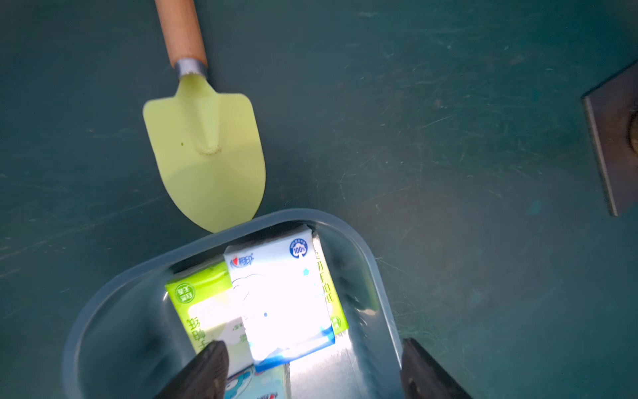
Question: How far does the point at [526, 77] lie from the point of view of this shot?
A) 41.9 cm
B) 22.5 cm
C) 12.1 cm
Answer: B

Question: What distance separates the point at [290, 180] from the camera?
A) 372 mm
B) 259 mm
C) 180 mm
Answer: C

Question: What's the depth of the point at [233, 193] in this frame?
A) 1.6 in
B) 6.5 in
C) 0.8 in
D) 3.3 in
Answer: B

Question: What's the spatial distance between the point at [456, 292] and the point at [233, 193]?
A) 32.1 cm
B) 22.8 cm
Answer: B

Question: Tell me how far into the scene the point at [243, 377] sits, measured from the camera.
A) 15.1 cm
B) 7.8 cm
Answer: A

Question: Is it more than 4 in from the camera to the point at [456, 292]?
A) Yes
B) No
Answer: A

